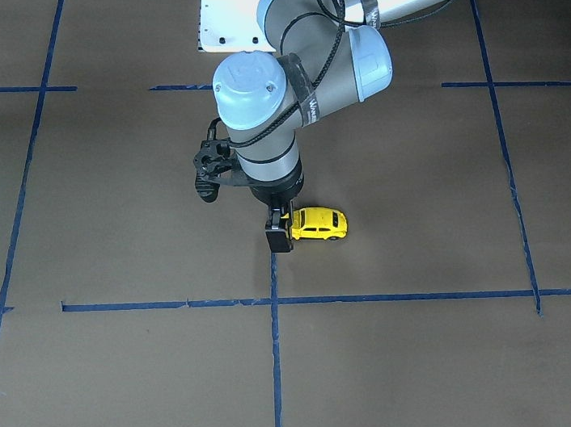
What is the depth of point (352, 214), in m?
0.893
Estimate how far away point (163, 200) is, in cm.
89.5
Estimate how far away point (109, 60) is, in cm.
100.5
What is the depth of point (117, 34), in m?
1.029
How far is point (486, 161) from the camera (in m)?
0.953
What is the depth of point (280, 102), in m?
0.583
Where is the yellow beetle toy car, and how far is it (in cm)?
(309, 223), 85.2 cm
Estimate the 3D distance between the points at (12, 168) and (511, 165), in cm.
83.0
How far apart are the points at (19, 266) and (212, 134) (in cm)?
37.0
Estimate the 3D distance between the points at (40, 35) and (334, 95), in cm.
70.3
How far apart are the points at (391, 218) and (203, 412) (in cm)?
40.8
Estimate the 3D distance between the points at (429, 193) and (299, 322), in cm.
30.8
